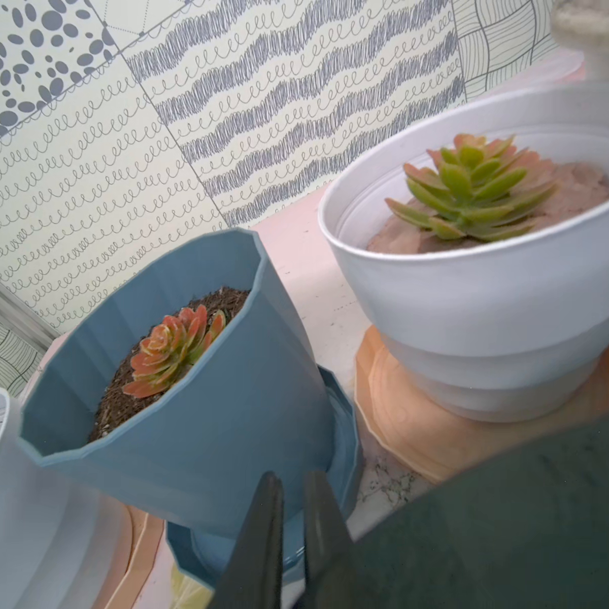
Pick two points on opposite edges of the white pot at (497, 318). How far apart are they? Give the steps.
Actual span ≈ 12.9 cm
Edge pixels: (467, 104), (603, 348)
Span in pixels = √((603 - 467)² + (348 - 104)²) = 279 px
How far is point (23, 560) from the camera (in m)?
0.158
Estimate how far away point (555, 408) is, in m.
0.162
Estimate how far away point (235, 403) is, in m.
0.131
